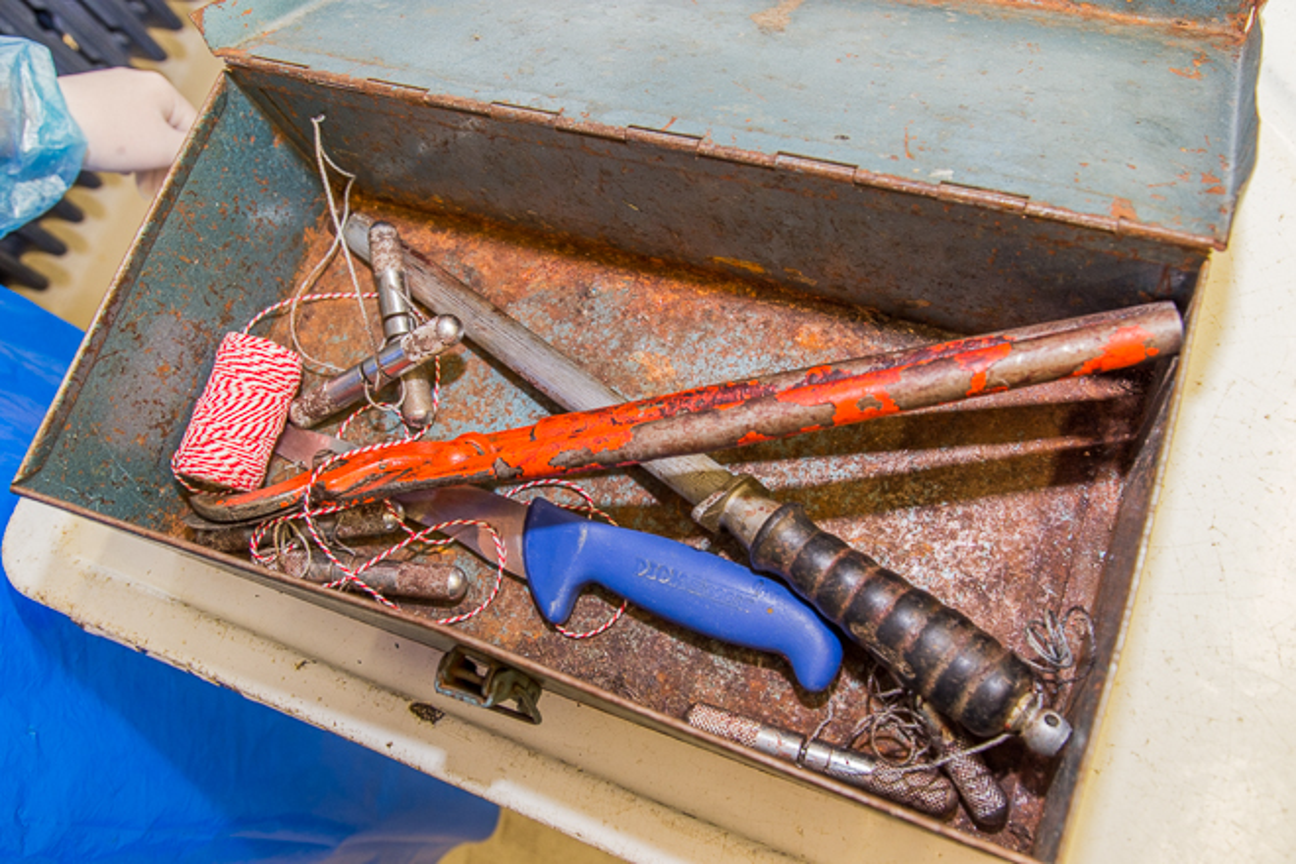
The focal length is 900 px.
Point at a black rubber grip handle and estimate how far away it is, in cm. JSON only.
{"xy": [898, 625], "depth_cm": 34.3}
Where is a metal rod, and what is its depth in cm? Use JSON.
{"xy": [725, 413], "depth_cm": 34.9}
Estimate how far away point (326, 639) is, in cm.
46.5
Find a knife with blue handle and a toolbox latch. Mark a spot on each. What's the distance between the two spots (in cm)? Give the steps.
Knife with blue handle: at (617, 570), depth ~ 39.3 cm
Toolbox latch: at (489, 686), depth ~ 37.6 cm
Offset across the image ~ 7.0 cm
Depth offset = 39.3 - 37.6 = 1.7 cm
Total distance = sqrt(offset across the image**2 + depth offset**2) = sqrt(7.0**2 + 1.7**2) = 7.2 cm
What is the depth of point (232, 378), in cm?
44.4
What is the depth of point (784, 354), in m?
0.449
